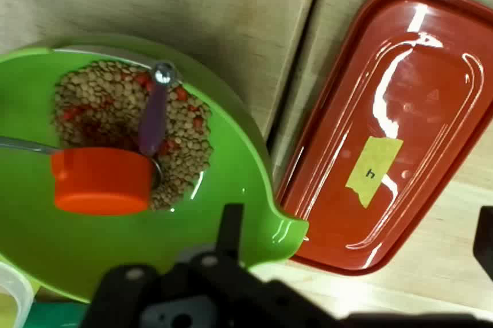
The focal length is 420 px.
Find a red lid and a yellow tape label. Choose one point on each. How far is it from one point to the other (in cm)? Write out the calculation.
Red lid: at (436, 56), depth ~ 27.0 cm
Yellow tape label: at (380, 151), depth ~ 31.2 cm
Difference in the image plane ~ 6.4 cm
Depth difference = 31.2 - 27.0 = 4.2 cm
Distance = sqrt(difference in the image plane**2 + depth difference**2) = sqrt(6.4**2 + 4.2**2) = 7.7 cm
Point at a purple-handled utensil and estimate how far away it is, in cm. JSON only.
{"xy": [153, 122], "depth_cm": 24.6}
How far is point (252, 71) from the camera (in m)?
0.286
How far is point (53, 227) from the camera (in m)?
0.294
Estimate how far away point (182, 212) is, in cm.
33.9
